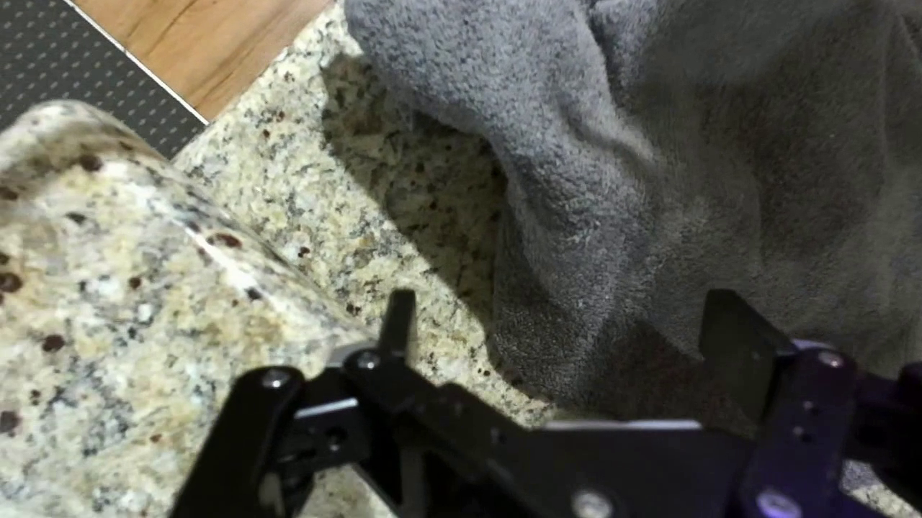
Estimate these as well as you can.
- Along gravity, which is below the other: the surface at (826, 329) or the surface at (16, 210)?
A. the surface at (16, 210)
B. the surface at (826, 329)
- B
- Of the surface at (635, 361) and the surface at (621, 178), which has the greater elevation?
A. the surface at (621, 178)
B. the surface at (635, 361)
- A
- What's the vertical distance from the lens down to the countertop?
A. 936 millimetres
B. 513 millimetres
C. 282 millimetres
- C
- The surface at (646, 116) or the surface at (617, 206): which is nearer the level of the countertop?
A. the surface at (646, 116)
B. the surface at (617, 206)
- A
